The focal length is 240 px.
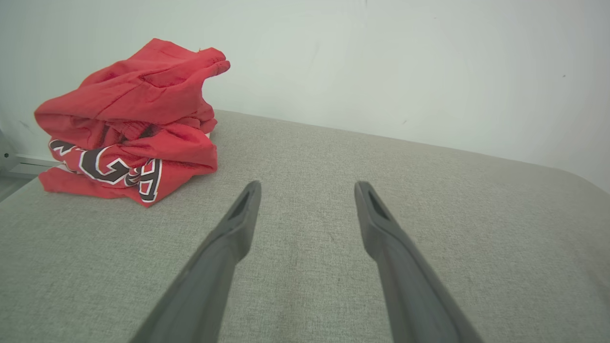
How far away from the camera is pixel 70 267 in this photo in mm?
183

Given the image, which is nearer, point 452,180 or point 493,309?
point 493,309

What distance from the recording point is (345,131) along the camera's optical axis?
0.455 m

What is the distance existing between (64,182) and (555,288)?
1.703 ft

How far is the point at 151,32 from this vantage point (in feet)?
1.580

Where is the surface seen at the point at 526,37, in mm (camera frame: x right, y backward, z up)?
(502, -503, 304)

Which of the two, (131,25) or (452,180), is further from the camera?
(131,25)

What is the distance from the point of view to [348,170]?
12.92 inches

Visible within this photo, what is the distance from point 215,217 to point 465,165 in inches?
16.48

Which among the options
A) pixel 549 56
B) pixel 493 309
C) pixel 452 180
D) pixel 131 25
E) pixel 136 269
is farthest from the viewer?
pixel 549 56

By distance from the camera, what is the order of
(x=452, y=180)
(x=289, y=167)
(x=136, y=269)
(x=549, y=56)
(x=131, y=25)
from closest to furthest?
(x=136, y=269) → (x=289, y=167) → (x=452, y=180) → (x=131, y=25) → (x=549, y=56)

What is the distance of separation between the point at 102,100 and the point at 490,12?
693 millimetres

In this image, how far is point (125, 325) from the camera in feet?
0.530

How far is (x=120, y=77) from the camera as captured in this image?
0.202m

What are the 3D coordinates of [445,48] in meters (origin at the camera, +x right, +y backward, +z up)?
(0.314, -0.514, 0.276)

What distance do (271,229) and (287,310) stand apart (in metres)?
0.073

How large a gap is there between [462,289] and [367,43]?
19.03 inches

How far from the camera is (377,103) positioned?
1.908 feet

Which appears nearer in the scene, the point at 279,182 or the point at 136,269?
the point at 136,269

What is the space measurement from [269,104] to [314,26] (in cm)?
19.7

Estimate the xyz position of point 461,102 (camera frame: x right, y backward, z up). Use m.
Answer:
(0.391, -0.584, 0.172)

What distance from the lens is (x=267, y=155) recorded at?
33.3cm

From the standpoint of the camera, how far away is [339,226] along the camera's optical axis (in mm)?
247
